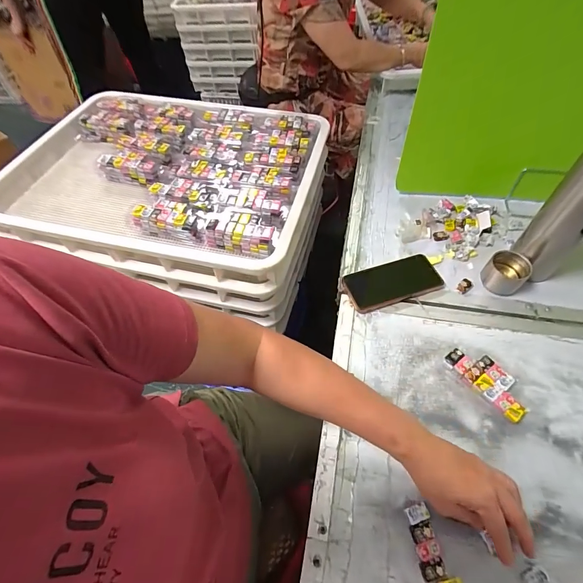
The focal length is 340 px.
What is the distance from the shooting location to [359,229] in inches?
26.90

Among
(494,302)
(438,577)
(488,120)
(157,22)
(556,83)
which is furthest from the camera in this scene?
(157,22)

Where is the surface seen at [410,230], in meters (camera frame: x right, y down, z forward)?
(0.227, -0.116, 0.640)

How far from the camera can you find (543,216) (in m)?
0.52

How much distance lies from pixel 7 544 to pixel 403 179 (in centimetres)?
120.4

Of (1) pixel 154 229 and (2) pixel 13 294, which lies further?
(1) pixel 154 229

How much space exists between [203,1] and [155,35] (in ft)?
2.07

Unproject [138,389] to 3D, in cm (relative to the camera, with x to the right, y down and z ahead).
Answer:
(-12.3, 7.9, 27.0)

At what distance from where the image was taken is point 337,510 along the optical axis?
0.42 meters

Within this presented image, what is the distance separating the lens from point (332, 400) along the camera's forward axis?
14.82 inches

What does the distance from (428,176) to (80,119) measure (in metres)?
0.99

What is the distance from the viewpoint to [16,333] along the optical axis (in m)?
0.19

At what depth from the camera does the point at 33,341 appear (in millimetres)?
192

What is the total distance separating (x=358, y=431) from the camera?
386 mm

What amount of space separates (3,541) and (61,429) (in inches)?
2.07

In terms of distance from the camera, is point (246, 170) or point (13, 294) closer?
point (13, 294)

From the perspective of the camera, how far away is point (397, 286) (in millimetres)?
592

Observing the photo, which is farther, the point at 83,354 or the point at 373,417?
the point at 373,417

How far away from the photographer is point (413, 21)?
3.458 feet

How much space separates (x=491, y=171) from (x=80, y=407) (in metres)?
1.18

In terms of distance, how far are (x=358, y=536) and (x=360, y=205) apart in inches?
22.71

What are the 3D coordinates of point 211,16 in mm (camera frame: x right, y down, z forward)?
(-276, -946, 1154)

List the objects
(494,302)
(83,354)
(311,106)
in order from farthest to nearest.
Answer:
(311,106)
(494,302)
(83,354)
